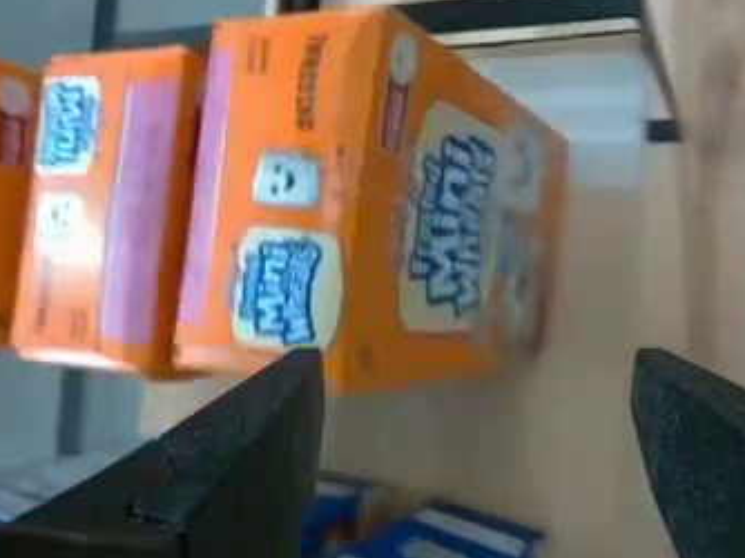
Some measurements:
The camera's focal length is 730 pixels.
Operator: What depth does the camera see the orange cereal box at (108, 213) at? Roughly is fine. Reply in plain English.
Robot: The camera is separated from the orange cereal box at (108, 213) by 15 cm.
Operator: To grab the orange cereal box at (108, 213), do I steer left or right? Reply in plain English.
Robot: Horizontally, the orange cereal box at (108, 213) is offset from the gripper to the left.
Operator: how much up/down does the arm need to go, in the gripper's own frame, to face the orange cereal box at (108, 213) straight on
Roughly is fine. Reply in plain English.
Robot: The tool-frame vertical offset from the gripper line to the orange cereal box at (108, 213) comes out to 1 cm up.
